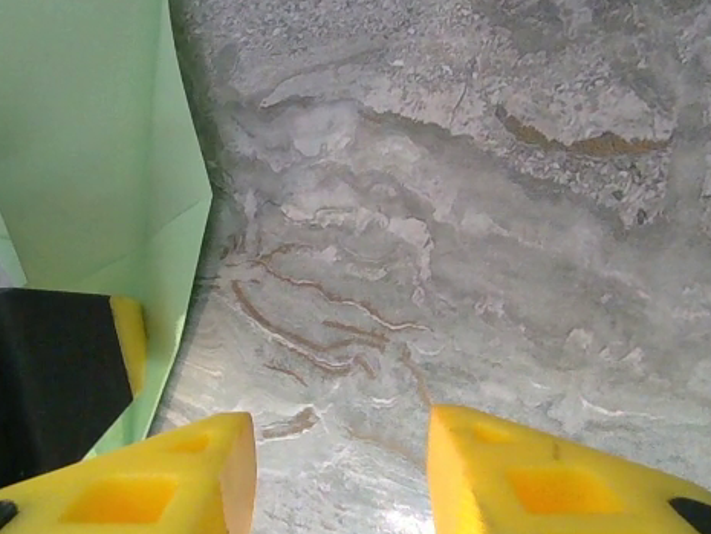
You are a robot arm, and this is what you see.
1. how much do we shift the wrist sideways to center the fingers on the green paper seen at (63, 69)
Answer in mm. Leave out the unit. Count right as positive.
-107
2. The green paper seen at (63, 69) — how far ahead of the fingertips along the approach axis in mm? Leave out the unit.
166
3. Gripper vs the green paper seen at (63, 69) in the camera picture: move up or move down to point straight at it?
up
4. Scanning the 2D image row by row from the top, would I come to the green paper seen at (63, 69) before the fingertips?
yes
